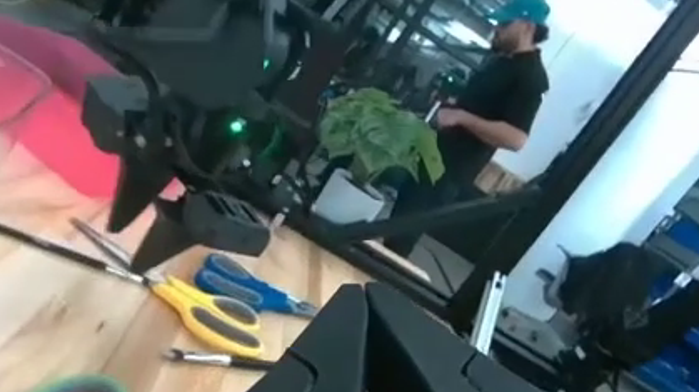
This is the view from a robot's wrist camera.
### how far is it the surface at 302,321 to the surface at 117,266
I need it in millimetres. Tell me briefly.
distance from the surface at 302,321 to the surface at 117,266 is roughly 193 millimetres

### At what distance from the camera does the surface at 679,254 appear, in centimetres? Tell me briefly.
The camera sees the surface at 679,254 at a depth of 382.6 centimetres.

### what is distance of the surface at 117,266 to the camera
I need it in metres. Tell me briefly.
The surface at 117,266 appears at a camera distance of 0.434 metres.

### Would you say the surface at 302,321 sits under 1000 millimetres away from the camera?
Yes

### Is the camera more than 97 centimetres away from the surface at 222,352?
No

